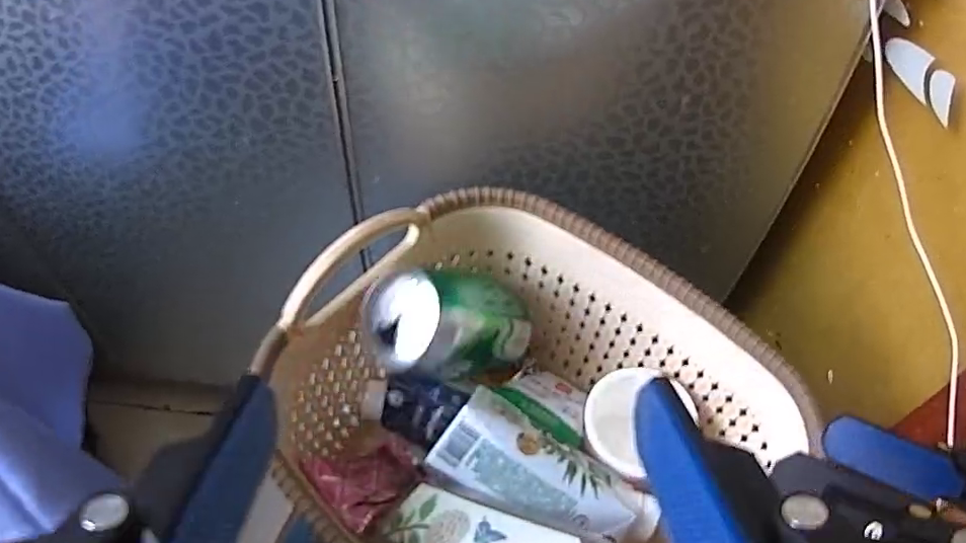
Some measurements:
the green can est. width:
3 in.
the green can range from camera:
14 in.
the tan basket depth estimate:
16 in.
real length of the green can:
4 in.
